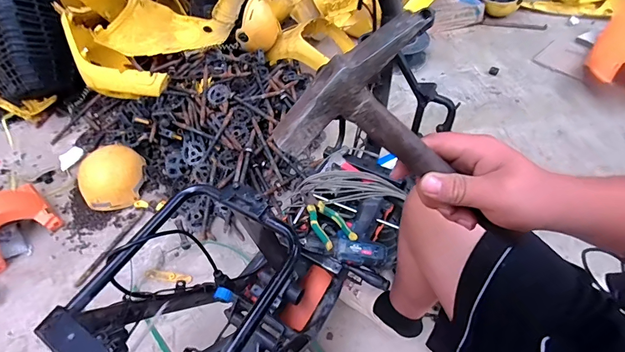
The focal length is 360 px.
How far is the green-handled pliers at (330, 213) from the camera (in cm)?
83.8
